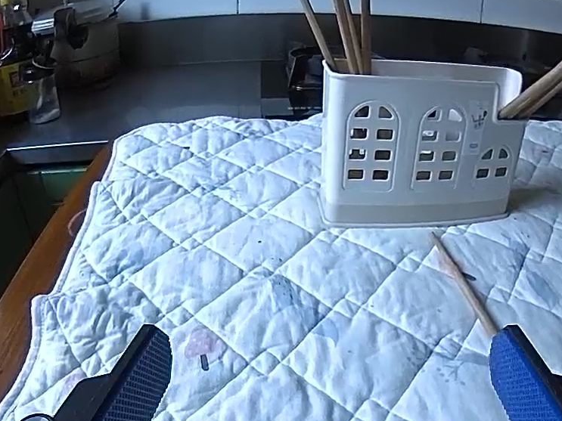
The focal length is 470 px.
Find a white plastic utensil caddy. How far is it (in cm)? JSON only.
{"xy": [415, 141], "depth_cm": 39.6}
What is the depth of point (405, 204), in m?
0.429
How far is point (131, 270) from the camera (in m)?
0.366
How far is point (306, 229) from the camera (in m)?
0.430
